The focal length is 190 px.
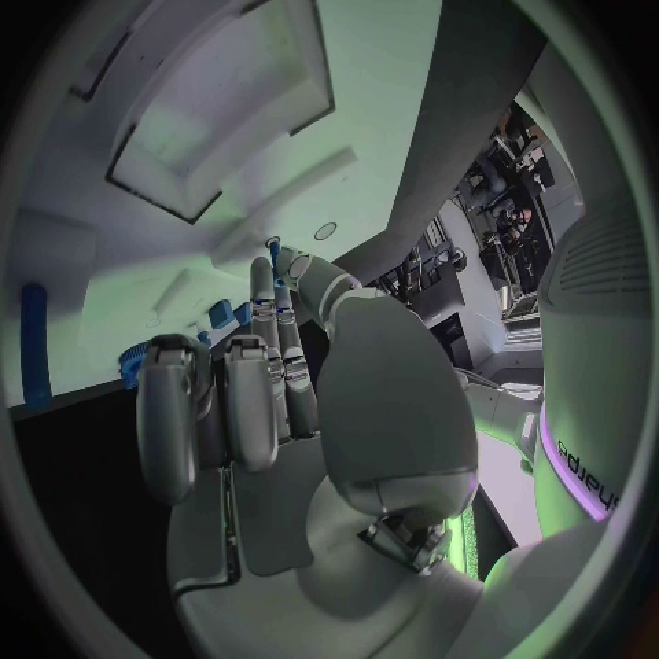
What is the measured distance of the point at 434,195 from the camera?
211 mm

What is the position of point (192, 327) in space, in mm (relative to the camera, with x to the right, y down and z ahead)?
(-150, -2, 180)

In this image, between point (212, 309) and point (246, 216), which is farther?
point (212, 309)

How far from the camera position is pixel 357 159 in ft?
0.315

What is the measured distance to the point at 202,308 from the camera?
0.510 feet

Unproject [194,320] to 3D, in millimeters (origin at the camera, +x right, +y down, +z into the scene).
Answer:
(-137, -7, 167)

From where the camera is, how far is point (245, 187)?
0.081m

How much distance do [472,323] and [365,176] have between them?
3.374 meters

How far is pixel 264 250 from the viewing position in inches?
5.30

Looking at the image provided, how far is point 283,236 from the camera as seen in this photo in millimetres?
132

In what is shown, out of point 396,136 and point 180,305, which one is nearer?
point 396,136

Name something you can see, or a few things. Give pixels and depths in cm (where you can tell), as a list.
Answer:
- recessed rectangular panel [220, 103]
- pale ceiling [275, 96]
- small round fitting [326, 231]: 15.9 cm

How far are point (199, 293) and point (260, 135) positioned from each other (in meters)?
0.124

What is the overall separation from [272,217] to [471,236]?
3424 mm

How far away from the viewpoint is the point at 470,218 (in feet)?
7.203

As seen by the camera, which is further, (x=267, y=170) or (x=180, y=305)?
(x=180, y=305)

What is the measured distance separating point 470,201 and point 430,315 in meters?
1.579

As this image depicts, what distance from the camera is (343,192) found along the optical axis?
0.399ft
